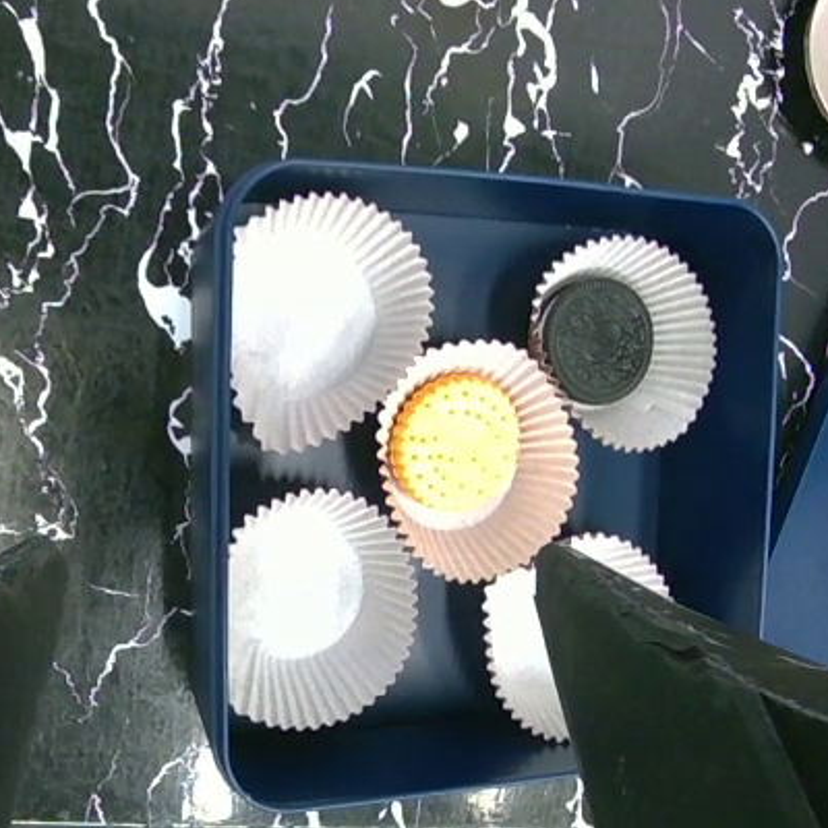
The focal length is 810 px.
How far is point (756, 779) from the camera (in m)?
0.077
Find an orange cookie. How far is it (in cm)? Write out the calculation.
Position in the image: (452, 448)
Opposite edges: (453, 375), (453, 512)
Apparent size = 512 - 375 = 137 px
True size ~ 4.8 cm
Depth = focal length * true size / apparent size = 810 * 4.8 / 137 = 28.4 cm
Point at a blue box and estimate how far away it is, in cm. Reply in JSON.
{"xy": [692, 499], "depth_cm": 29.8}
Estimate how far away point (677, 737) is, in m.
0.093
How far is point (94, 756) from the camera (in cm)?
27.0
